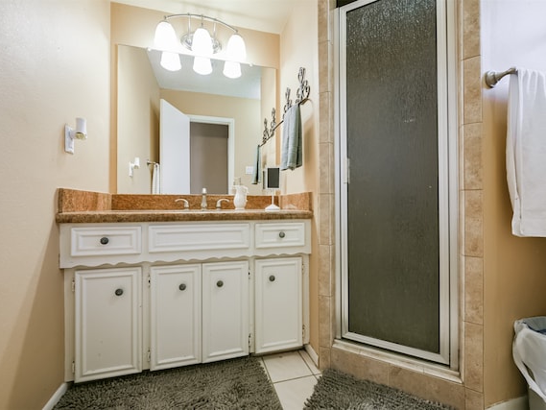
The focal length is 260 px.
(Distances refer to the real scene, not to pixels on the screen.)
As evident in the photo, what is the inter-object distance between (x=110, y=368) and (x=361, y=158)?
162 cm

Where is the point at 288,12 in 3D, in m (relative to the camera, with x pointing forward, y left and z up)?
(1.96, -0.12, 1.46)

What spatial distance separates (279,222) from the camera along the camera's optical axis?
4.88ft

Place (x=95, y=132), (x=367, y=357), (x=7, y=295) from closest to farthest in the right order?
(x=7, y=295) < (x=367, y=357) < (x=95, y=132)

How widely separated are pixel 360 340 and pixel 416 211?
721 millimetres

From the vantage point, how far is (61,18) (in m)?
1.20

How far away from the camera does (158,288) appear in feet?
4.30

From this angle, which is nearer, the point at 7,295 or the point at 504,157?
the point at 7,295

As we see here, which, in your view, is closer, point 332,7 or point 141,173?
point 332,7

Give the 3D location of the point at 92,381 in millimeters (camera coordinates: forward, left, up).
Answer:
(1263, 890, -871)

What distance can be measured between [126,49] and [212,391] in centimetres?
222

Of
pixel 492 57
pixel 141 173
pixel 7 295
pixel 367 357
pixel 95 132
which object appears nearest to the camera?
pixel 7 295

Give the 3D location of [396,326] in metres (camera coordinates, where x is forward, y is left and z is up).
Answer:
(1.26, -0.60, -0.59)

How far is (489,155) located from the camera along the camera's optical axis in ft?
3.43

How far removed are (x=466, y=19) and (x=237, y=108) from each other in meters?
1.49

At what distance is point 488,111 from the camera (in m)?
1.05

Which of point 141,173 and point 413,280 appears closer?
point 413,280

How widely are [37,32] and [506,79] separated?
1943 millimetres

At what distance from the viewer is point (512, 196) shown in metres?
1.02

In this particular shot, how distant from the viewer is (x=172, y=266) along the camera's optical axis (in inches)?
52.4

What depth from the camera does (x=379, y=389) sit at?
1191 mm

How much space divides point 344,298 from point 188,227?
0.91 meters

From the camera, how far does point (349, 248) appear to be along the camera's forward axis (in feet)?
4.49
